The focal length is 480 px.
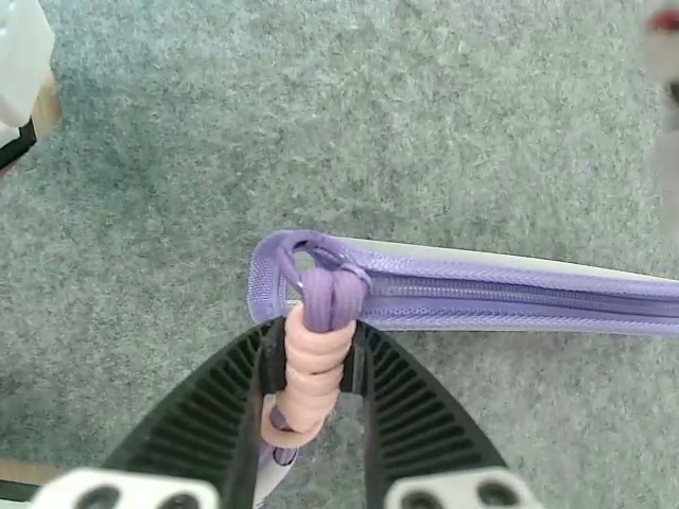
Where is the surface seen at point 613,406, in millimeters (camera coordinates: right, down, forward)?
(172, 99, 314)

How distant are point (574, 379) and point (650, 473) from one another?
0.094 metres

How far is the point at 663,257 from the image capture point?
337 millimetres

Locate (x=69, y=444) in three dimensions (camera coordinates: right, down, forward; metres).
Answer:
(-0.120, 0.081, 0.204)

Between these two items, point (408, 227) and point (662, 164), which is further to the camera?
point (662, 164)

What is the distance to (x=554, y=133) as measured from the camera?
0.308m

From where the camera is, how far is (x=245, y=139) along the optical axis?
0.238 meters

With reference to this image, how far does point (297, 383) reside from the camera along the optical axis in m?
0.120

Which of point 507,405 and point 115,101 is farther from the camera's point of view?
point 507,405

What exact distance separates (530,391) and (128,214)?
0.244 metres

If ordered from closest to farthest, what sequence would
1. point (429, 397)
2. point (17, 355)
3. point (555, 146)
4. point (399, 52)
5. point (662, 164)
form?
point (429, 397), point (17, 355), point (399, 52), point (555, 146), point (662, 164)

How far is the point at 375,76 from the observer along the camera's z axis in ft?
0.870

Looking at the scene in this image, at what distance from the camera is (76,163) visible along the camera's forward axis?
0.696 feet

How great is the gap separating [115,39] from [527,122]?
0.768ft

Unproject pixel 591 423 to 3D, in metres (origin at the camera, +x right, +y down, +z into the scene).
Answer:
(0.153, 0.107, 0.306)

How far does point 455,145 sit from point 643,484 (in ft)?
0.848

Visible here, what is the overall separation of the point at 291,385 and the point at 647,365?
0.989 feet

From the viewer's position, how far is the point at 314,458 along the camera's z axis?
0.793ft

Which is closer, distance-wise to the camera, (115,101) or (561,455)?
(115,101)

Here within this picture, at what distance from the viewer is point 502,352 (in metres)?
0.285

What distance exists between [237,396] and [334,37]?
216 millimetres

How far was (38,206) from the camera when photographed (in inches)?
8.11

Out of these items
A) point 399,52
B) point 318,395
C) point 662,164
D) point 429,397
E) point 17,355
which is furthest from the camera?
point 662,164
